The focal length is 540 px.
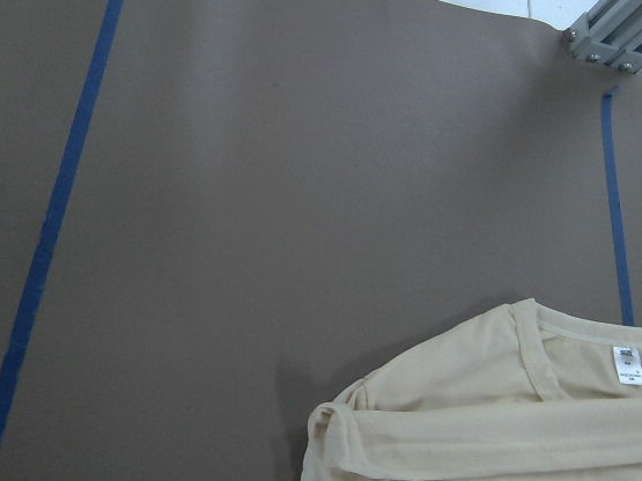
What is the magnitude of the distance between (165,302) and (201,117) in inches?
5.06

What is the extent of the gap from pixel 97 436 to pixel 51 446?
0.02 meters

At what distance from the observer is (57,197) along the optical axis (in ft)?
1.07

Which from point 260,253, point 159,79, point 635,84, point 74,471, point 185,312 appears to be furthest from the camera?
point 635,84

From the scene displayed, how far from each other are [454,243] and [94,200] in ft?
0.78

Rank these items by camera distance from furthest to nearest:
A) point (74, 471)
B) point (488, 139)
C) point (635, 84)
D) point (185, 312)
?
point (635, 84) > point (488, 139) > point (185, 312) > point (74, 471)

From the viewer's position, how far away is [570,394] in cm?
36.1

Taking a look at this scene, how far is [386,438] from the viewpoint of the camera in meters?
0.32

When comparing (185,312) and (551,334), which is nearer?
(185,312)

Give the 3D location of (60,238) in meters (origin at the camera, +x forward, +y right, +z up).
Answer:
(0.318, -0.153, 0.001)

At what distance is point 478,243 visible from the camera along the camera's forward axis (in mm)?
383

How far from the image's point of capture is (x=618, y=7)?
0.41 metres

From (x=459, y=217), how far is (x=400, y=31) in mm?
161

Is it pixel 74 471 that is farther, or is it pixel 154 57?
pixel 154 57

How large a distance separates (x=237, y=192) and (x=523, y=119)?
9.39 inches

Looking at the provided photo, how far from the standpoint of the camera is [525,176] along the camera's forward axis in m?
0.41

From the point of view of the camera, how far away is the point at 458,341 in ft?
1.16

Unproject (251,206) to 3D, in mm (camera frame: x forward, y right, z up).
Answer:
(352, -45, 22)

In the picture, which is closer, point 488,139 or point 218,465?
point 218,465

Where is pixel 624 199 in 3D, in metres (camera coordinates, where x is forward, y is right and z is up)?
(0.427, 0.241, 0.033)

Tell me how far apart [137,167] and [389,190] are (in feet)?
0.56

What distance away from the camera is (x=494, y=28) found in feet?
1.49

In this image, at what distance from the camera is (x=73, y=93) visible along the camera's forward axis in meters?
0.35
